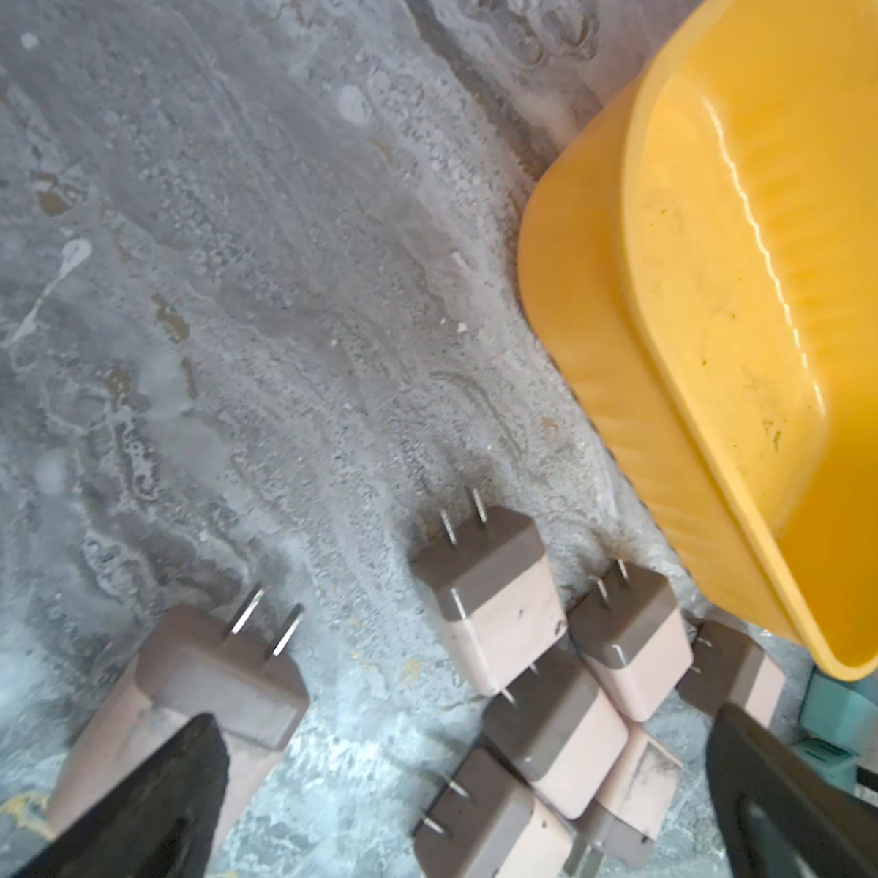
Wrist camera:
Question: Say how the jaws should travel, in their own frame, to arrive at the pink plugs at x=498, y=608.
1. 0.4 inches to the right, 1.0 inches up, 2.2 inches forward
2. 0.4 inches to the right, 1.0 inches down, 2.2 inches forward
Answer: 2.

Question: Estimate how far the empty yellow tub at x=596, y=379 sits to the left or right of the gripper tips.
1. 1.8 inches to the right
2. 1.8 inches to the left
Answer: 1.

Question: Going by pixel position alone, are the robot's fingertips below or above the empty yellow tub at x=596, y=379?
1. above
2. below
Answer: 2.

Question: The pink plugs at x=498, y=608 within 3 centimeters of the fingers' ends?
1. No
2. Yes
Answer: 1.

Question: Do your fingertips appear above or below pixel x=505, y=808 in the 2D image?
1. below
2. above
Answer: 2.

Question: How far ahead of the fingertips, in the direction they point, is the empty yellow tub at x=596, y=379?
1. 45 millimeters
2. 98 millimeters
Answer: 2.

